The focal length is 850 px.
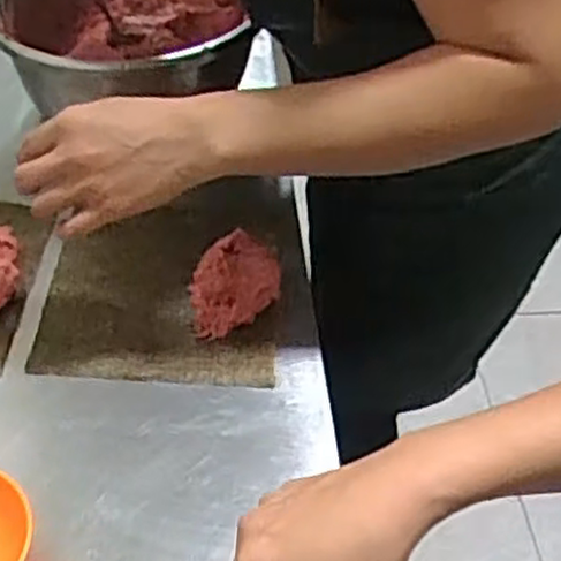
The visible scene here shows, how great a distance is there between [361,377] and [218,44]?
1.378ft

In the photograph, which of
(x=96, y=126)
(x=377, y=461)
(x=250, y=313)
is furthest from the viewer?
(x=250, y=313)

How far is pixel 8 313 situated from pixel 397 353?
0.47 meters

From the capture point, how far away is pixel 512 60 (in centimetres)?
53.4

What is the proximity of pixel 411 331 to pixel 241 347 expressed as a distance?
1.178ft

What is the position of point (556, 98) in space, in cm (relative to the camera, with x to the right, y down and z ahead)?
(16.7, -11.0, 56.1)

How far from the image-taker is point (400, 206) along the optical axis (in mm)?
873

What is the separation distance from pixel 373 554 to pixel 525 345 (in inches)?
58.82

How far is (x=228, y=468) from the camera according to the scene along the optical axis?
57.4 cm

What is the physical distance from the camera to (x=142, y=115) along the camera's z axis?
544 millimetres

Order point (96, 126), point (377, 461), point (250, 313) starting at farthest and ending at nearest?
point (250, 313)
point (96, 126)
point (377, 461)

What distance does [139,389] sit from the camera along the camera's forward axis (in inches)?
24.31

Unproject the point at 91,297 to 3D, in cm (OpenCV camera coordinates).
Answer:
(-15.5, 1.4, 68.9)

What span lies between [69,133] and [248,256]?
0.649ft

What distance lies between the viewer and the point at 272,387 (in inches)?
24.61

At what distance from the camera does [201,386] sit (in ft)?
2.05

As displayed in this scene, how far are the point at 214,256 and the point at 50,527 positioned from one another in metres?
0.25

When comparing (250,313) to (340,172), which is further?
(250,313)

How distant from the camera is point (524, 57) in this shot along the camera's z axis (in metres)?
0.54

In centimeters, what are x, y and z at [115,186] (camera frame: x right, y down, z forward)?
(-10.5, -6.0, 54.2)

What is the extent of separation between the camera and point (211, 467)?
57.5 cm

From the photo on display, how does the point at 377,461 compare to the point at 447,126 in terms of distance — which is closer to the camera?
the point at 377,461
